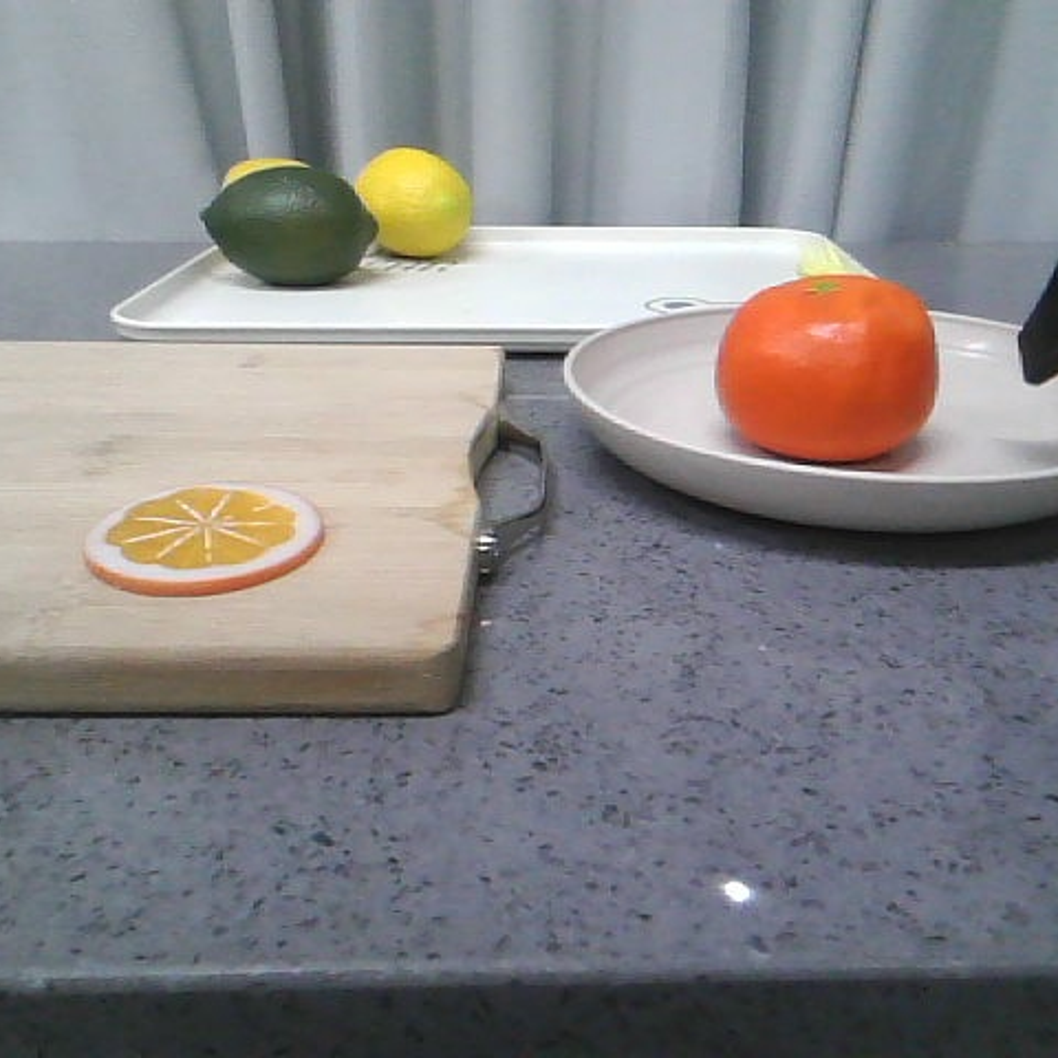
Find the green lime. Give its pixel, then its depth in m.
(283, 225), 0.574 m
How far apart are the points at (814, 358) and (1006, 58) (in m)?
0.591
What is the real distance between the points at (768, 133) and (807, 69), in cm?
5.4
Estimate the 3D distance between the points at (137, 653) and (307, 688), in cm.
3.6
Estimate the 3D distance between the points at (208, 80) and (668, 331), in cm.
50.9
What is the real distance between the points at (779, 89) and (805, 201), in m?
0.081
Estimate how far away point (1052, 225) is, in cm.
78.4
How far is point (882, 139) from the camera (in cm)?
73.8
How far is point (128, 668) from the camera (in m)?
0.230
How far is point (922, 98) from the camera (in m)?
0.742
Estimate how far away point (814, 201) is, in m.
0.748
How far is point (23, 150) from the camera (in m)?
0.747
